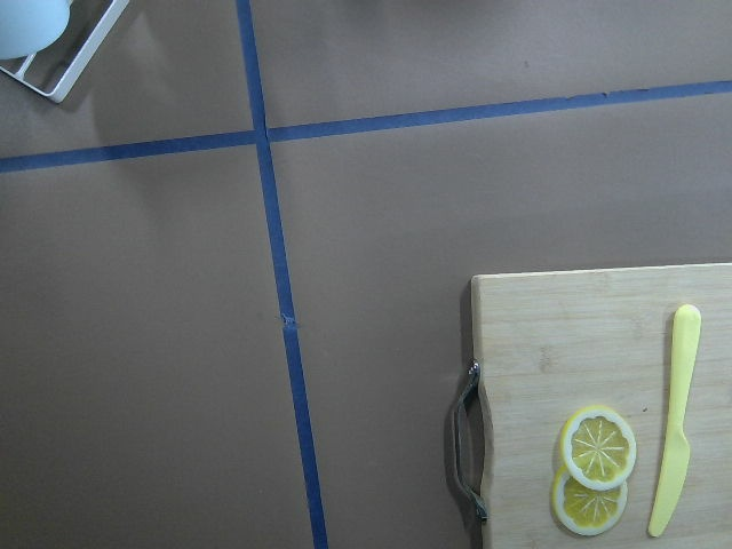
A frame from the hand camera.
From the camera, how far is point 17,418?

Depth: 14.1in.

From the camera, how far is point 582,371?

Depth: 15.4in.

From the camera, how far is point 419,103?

Depth: 15.6in.

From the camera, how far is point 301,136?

Depth: 15.1in.

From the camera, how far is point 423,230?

Depth: 15.5in.

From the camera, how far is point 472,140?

Depth: 15.7in.

